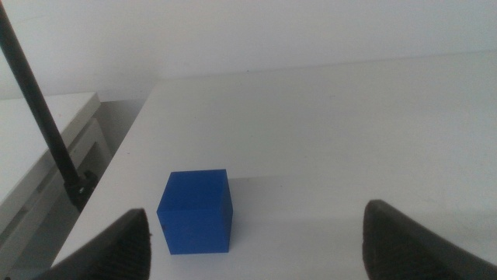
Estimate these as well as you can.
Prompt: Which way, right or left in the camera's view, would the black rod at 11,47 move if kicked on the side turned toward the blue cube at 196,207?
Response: left

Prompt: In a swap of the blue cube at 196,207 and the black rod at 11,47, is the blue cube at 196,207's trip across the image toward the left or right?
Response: left

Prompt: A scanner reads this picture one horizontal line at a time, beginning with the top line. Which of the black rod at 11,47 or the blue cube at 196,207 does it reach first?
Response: the black rod

